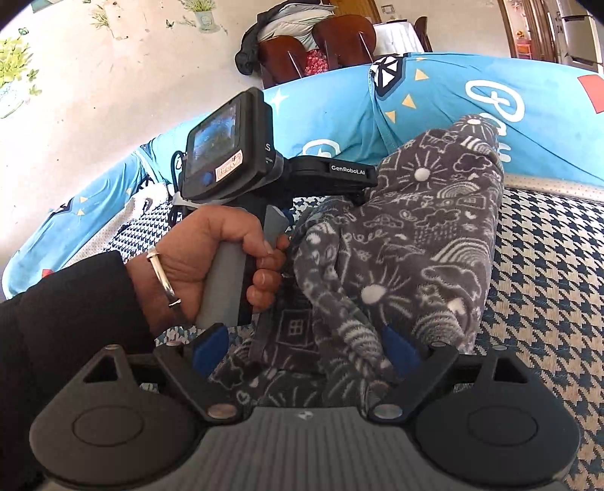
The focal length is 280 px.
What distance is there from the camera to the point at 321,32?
120.0 cm

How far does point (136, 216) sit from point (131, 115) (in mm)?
732

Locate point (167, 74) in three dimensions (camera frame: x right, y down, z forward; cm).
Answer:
(-72.1, -99.2, 111.0)

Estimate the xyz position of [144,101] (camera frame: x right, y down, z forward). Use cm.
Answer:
(-78.6, -79.2, 105.5)

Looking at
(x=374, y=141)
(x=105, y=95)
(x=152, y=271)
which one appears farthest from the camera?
(x=105, y=95)

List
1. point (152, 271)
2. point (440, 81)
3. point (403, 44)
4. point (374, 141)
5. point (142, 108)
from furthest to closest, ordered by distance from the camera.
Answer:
point (403, 44)
point (142, 108)
point (374, 141)
point (440, 81)
point (152, 271)

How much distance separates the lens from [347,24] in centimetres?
110.2

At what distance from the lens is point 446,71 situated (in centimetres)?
28.0

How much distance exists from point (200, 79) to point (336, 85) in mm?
1352

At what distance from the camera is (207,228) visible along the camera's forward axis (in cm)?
20.7

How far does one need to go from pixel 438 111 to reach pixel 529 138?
0.432 feet

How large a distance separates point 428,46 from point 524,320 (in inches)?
81.52

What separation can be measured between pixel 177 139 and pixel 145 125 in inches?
28.26

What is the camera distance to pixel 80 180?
889 millimetres

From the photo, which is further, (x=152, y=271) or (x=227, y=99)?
(x=227, y=99)

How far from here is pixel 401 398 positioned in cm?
6.1

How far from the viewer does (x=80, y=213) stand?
59.2cm

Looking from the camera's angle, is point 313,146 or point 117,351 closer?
point 117,351

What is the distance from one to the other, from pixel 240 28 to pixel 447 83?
1.866 meters

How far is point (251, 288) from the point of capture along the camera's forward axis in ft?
0.721

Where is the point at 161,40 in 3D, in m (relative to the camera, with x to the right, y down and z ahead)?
(-0.763, -1.188, 1.002)

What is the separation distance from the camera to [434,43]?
8.081 feet

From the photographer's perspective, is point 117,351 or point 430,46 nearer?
point 117,351
